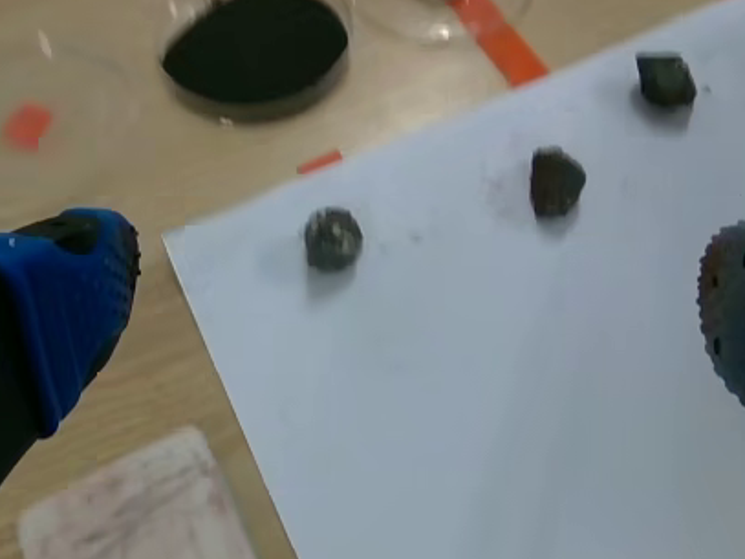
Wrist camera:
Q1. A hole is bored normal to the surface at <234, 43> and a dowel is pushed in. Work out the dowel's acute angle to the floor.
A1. 88 degrees.

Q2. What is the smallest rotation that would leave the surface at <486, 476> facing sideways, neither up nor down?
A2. 89 degrees.

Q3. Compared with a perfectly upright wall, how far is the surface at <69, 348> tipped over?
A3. 8 degrees.

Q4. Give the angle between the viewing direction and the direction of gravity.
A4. 25 degrees.

